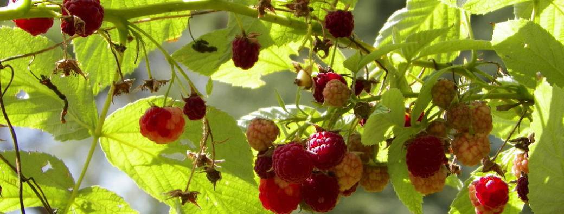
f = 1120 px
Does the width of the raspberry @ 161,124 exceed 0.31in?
yes
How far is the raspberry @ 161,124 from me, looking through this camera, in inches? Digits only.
17.3
